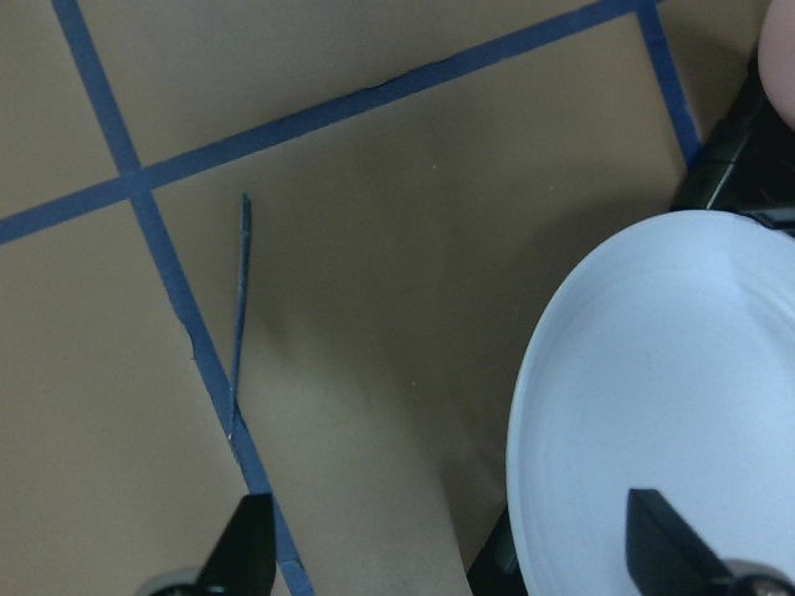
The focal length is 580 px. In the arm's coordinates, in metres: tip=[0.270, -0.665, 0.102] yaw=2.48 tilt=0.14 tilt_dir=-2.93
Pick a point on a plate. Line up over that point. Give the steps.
Plate: pixel (655, 384)
Where the gripper would land: (411, 427)
Error right in the picture ≈ 0.103 m
Error up in the picture ≈ 0.018 m
Picture right, in the arm's axes = (cos(yaw), sin(yaw)) = (cos(2.48), sin(2.48)) = (-0.789, 0.614)
Picture up, in the arm's axes = (-sin(yaw), cos(yaw)) = (-0.614, -0.789)
Move = error right * picture right + error up * picture up = 0.103 * (-0.789, 0.614) + 0.018 * (-0.614, -0.789) = (-0.092, 0.049) m
New position = tip + move = (0.270, -0.665) + (-0.092, 0.049) = (0.178, -0.616) m
Length of the move = sqrt((-0.092)^2 + 0.049^2) = 0.104 m
Lined up before moving (within 0.02 m)? 0.104 >= 0.02, so no
